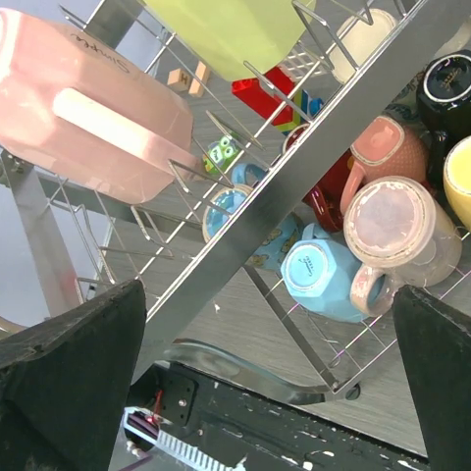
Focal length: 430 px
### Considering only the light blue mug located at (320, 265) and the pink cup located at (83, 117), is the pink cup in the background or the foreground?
the foreground

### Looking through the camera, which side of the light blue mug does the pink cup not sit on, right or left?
right

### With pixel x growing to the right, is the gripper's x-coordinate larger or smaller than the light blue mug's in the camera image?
smaller

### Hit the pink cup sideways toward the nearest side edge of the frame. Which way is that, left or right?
left

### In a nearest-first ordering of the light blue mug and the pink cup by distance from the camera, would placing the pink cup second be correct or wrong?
wrong

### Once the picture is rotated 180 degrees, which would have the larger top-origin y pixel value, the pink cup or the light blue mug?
the pink cup

